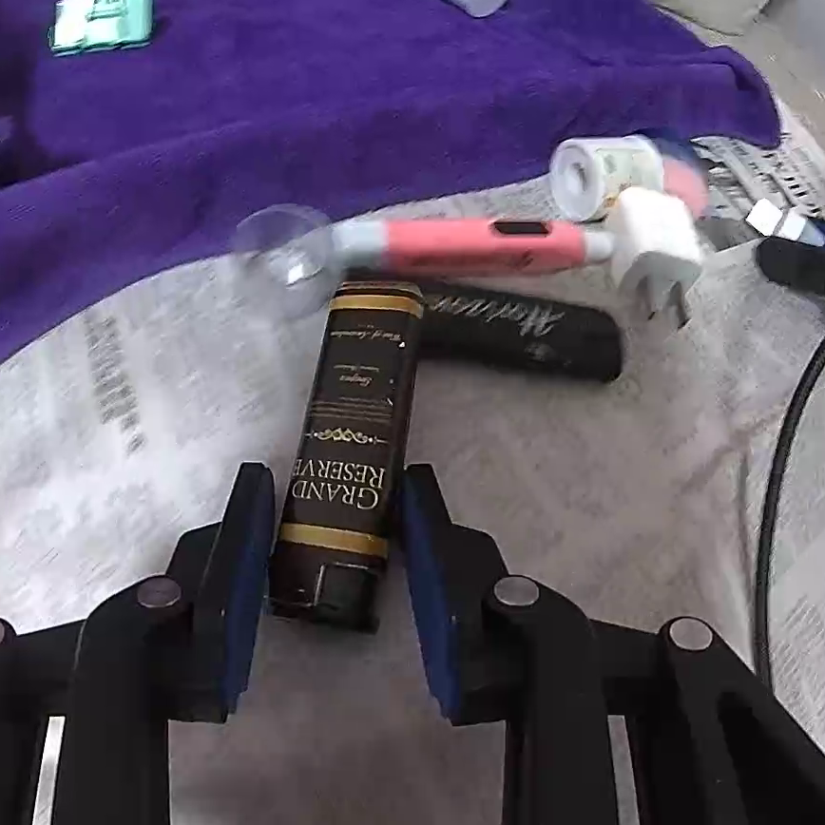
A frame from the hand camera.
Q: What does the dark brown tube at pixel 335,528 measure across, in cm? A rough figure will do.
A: The dark brown tube at pixel 335,528: about 2 centimetres.
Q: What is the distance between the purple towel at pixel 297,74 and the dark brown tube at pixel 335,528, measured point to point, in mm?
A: Close to 177 millimetres.
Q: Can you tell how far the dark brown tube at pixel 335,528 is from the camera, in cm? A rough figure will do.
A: Roughly 11 centimetres from the viewpoint.
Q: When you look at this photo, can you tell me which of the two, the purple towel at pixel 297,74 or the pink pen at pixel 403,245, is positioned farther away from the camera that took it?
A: The purple towel is more distant.
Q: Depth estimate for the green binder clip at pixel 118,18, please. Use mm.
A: Somewhere near 216 millimetres.
